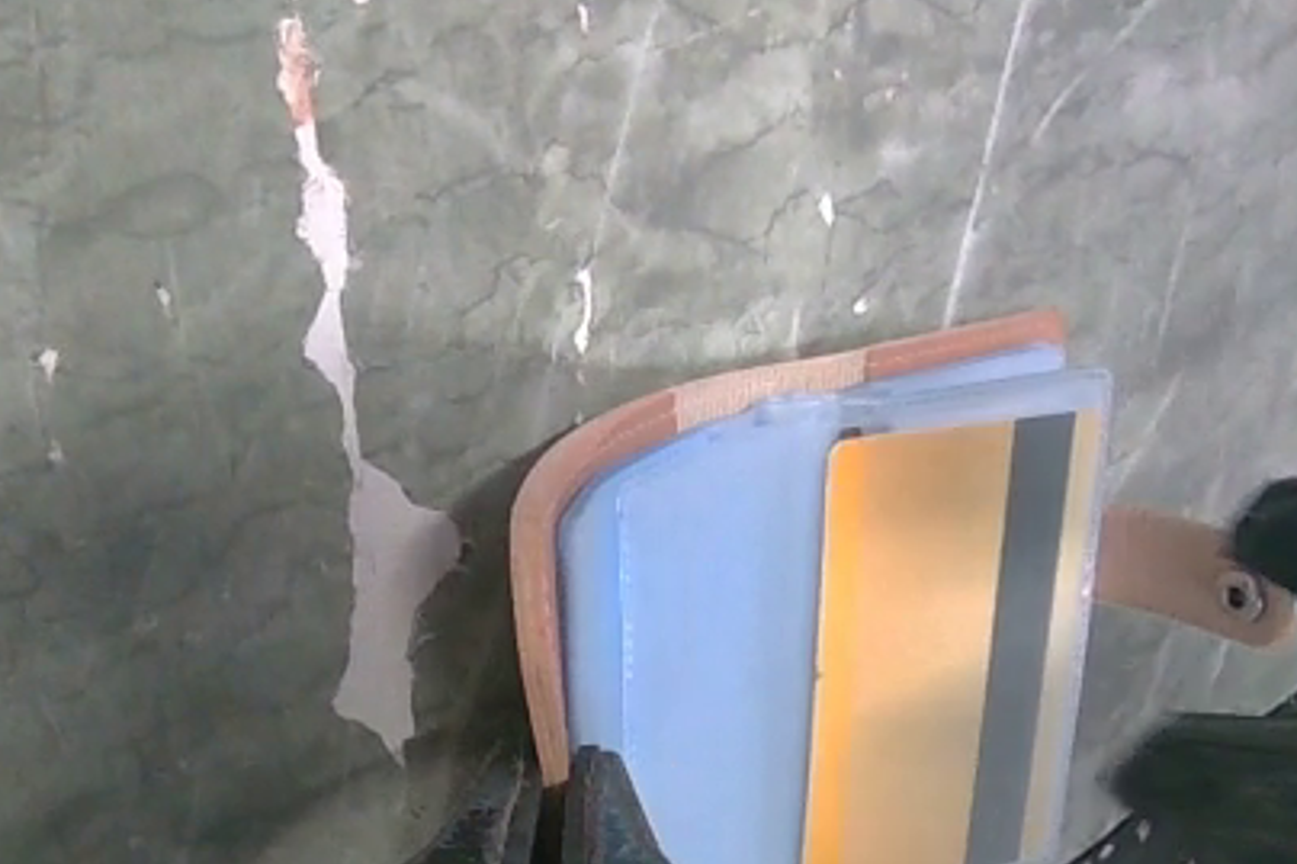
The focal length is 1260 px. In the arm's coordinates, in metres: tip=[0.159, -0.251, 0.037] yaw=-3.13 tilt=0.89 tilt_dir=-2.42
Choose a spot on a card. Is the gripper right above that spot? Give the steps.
Card: pixel (929, 666)
Going straight down, the gripper lands at: (475, 706)
Gap right in the picture ≈ 0.074 m
Gap up in the picture ≈ -0.008 m, ignoring height (the point only appears above the landing spot because of the viewpoint)
Picture right, in the arm's axes = (cos(yaw), sin(yaw)) = (cos(-3.13), sin(-3.13)) = (-1.000, -0.012)
Picture up, in the arm's axes = (-sin(yaw), cos(yaw)) = (0.012, -1.000)
Move = gap right × picture right + gap up × picture up = 0.074 × (-1.000, -0.012) + (-0.008) × (0.012, -1.000) = (-0.074, 0.007) m
Target = tip + move = (0.159, -0.251) + (-0.074, 0.007) = (0.085, -0.244) m
Length of the move = √((-0.074)² + 0.007²) = 0.074 m
Lined up (within 0.02 m)? 0.074 ≥ 0.02, so no
